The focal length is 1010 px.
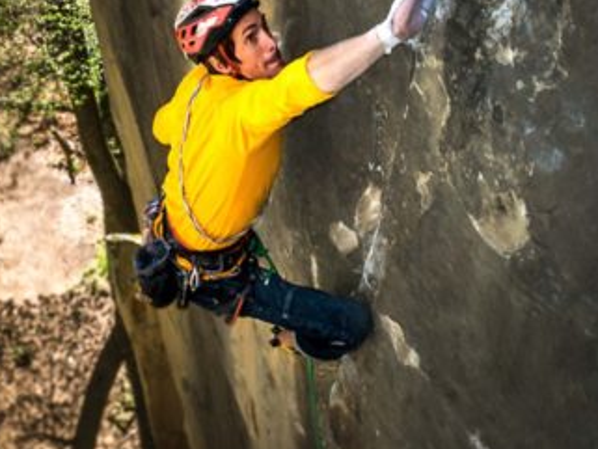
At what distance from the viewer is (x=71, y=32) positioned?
667 cm

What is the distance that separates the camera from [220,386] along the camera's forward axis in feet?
18.7

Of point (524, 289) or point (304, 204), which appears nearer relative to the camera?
point (524, 289)

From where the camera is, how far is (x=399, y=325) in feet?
10.6

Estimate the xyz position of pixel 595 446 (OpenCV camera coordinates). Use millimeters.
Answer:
(692, 520, 2471)

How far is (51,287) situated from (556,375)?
10.4 metres

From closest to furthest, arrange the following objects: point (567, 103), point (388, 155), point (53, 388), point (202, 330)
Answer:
1. point (567, 103)
2. point (388, 155)
3. point (202, 330)
4. point (53, 388)

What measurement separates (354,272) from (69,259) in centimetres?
952

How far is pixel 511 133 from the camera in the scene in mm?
2496

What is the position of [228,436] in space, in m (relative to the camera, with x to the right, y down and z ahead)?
(-0.41, 1.21, 5.81)

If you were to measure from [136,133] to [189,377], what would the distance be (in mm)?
1684

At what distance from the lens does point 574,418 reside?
250cm

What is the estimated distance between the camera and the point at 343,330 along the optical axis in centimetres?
341

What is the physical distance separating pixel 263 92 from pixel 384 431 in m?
1.26

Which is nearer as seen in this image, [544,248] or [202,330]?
[544,248]

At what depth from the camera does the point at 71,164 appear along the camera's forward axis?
7917 millimetres

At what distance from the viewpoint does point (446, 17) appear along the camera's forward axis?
2624 mm

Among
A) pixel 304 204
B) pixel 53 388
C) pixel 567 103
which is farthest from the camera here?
pixel 53 388

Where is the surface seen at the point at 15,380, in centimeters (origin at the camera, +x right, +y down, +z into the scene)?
(-334, 185, 1180)

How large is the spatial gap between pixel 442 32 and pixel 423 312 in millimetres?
860

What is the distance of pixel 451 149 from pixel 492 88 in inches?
10.3

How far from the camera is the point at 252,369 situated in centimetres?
484

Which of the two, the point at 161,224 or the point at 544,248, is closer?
the point at 544,248
